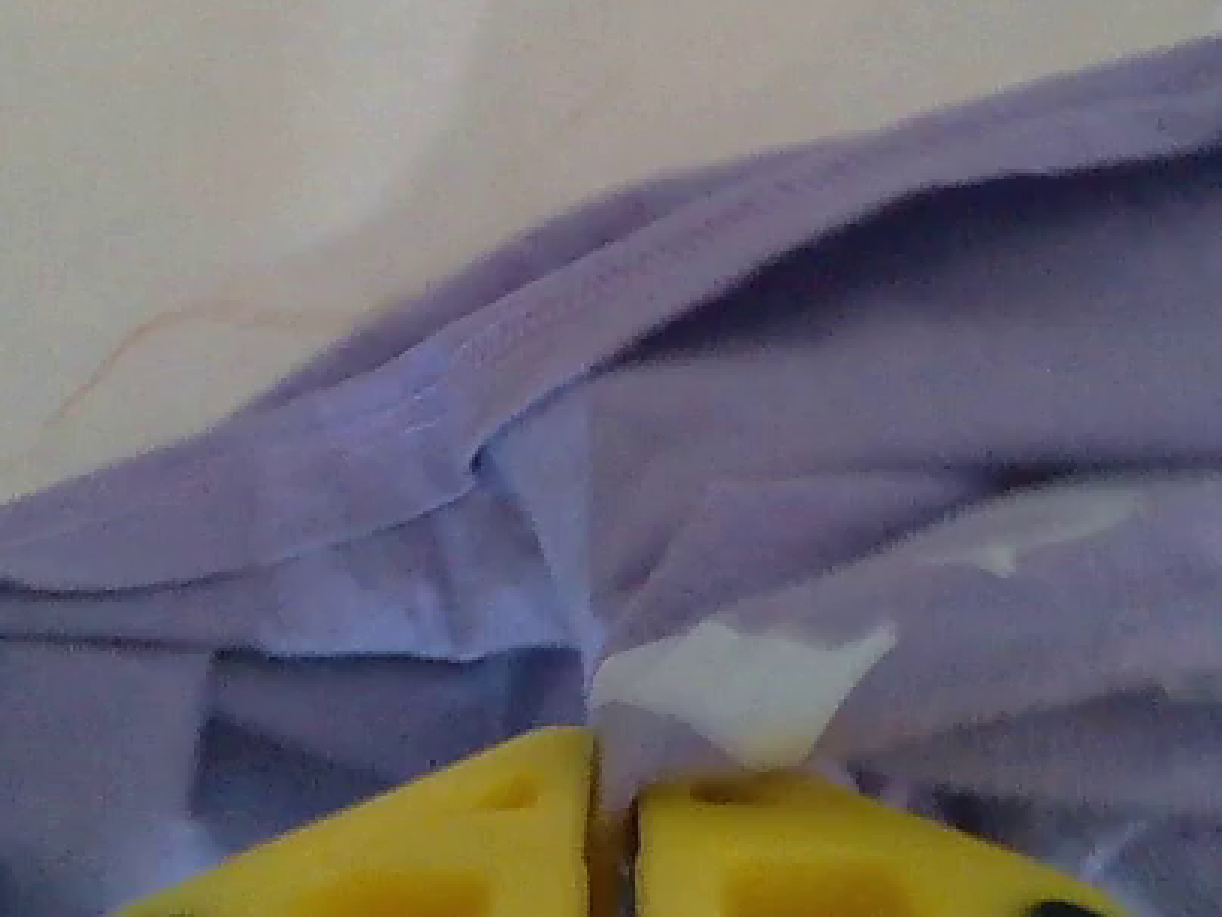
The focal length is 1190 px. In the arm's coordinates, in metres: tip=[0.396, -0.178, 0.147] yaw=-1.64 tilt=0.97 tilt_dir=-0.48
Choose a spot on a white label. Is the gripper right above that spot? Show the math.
White label: at (742, 682)
Going straight down, the gripper lands at: (246, 828)
Error right in the picture ~ 0.003 m
Error up in the picture ~ 0.006 m
Picture right, in the arm's axes = (cos(yaw), sin(yaw)) = (cos(-1.64), sin(-1.64)) = (-0.069, -0.998)
Picture up, in the arm's axes = (-sin(yaw), cos(yaw)) = (0.998, -0.069)
Move = error right * picture right + error up * picture up = 0.003 * (-0.069, -0.998) + 0.006 * (0.998, -0.069) = (0.006, -0.003) m
Target = tip + move = (0.396, -0.178) + (0.006, -0.003) = (0.402, -0.181) m
Length of the move = sqrt(0.006**2 + (-0.003)**2) = 0.007 m
Lined up (within 0.02 m)? 0.007 < 0.02, so yes
